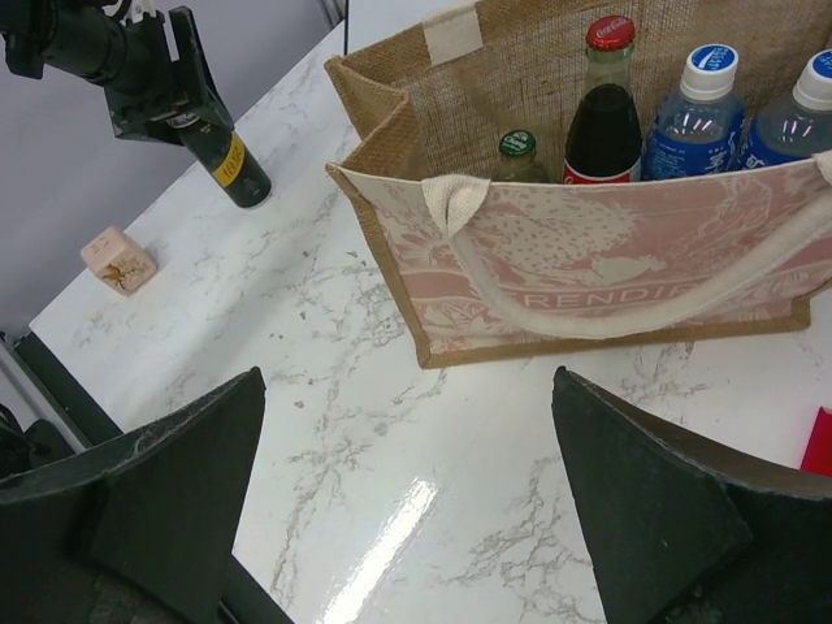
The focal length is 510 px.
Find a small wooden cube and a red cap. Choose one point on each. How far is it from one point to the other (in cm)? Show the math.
Small wooden cube: pixel (117, 260), depth ≈ 61.4 cm
Red cap: pixel (611, 33), depth ≈ 30.0 cm
Offset across the image ≈ 49.0 cm
Depth offset = 61.4 - 30.0 = 31.4 cm
Distance = √(offset across the image² + depth offset²) = √(49.0² + 31.4²) = 58.2 cm
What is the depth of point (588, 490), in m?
0.120
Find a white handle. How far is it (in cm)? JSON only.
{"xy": [455, 198], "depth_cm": 26.4}
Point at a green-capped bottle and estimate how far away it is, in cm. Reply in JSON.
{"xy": [518, 146], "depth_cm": 37.8}
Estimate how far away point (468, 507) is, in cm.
42.4
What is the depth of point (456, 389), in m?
0.478
